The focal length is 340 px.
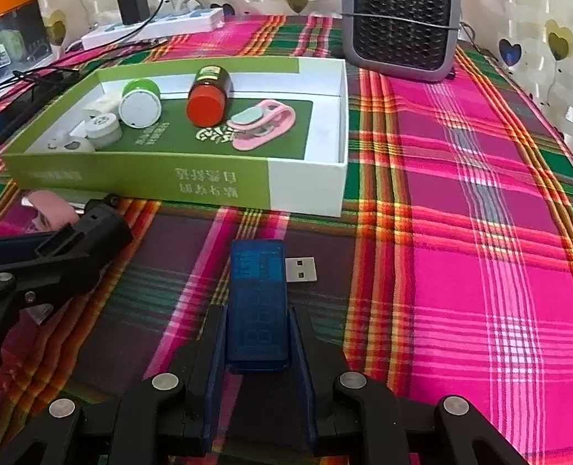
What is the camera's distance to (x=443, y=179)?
20.4 cm

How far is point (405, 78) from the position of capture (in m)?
0.313

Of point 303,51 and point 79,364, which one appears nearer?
point 79,364

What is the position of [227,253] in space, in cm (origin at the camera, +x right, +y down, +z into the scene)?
(-2.9, 1.0, 16.7)

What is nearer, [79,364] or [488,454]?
[488,454]

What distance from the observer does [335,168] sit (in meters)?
0.156

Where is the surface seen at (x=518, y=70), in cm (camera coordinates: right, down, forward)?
(41.0, -27.5, 44.1)

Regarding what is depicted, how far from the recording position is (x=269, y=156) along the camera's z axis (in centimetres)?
21.6

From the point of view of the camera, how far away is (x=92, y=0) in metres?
0.492

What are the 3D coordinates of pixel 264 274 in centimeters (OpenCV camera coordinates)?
(-0.8, 1.5, 12.6)

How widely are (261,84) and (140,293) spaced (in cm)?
20.4

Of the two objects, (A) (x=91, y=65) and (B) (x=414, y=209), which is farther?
(A) (x=91, y=65)

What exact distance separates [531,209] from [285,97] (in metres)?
0.209

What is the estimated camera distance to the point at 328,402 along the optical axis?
2.93 inches

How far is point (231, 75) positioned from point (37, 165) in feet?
0.570

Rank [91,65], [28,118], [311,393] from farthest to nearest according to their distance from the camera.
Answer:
[91,65], [28,118], [311,393]

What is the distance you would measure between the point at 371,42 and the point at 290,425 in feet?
1.048

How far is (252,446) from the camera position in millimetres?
107

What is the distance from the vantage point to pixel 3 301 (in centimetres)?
8.2

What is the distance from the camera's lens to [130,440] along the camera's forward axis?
0.180 ft

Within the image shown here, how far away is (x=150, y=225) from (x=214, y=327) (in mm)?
101

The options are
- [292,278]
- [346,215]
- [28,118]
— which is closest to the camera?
[292,278]

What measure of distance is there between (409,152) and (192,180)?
145 millimetres
